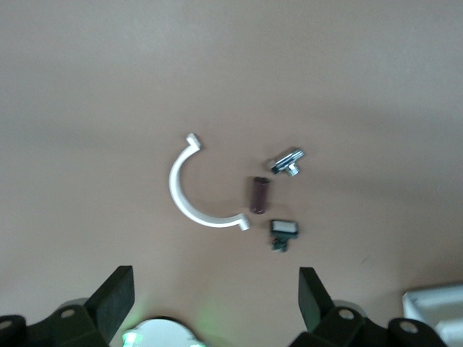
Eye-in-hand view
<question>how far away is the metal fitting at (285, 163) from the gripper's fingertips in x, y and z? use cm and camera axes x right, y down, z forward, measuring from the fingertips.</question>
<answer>(9.7, -8.5, 30.5)</answer>
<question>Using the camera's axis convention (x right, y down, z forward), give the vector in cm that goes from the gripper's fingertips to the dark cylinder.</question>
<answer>(5.7, -5.0, 31.3)</answer>
